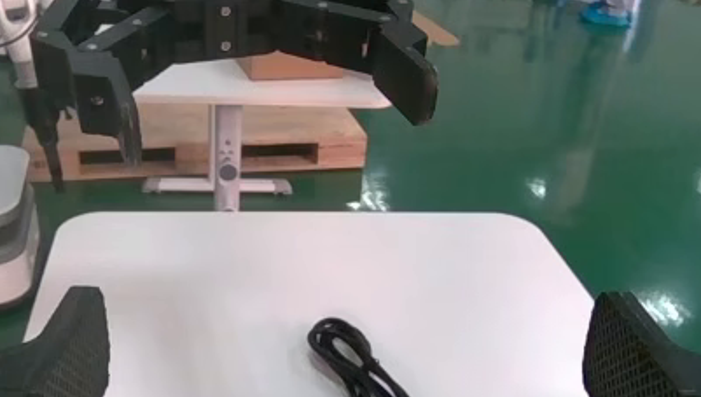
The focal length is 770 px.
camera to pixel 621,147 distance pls ~322.5 centimetres
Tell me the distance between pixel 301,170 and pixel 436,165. ~53.0 centimetres
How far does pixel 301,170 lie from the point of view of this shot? ~295.8 centimetres
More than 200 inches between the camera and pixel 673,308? no
